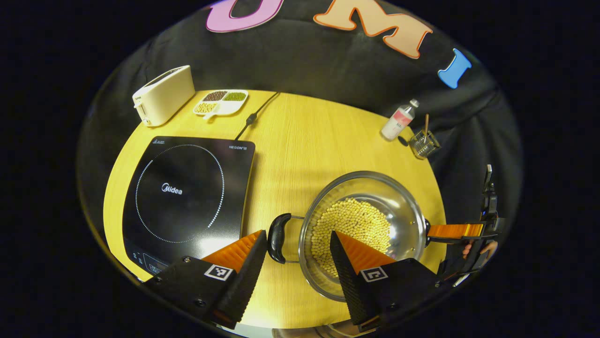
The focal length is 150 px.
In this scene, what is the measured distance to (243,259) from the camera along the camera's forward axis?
3.48 inches

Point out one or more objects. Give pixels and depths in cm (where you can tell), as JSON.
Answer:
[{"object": "bottle", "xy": [399, 123], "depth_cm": 35.9}, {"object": "steel pot", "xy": [400, 207], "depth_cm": 25.4}, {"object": "cream toaster", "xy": [164, 94]}, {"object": "table", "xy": [300, 140], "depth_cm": 35.3}, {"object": "wire basket", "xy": [424, 142]}, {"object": "black induction cooktop", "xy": [183, 188], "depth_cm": 18.9}]

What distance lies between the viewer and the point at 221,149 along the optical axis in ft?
0.787

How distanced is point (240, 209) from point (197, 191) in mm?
80

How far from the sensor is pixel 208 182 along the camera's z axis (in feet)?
0.674

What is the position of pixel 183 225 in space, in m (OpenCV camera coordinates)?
(-0.173, 0.089, 0.161)

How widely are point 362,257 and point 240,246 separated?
10.0cm

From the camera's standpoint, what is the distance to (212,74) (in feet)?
1.121

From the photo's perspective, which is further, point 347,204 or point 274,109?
point 274,109

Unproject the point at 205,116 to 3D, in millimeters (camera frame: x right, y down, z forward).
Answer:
(-268, -181, 333)

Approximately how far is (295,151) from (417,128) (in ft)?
2.041

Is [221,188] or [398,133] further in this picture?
[398,133]

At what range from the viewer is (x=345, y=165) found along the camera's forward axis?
34.1 cm

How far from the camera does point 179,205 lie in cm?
17.3

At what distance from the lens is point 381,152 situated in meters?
0.407

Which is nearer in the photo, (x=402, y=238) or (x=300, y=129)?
(x=402, y=238)

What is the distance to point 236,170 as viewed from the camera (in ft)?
0.750

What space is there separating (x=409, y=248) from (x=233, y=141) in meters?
0.429
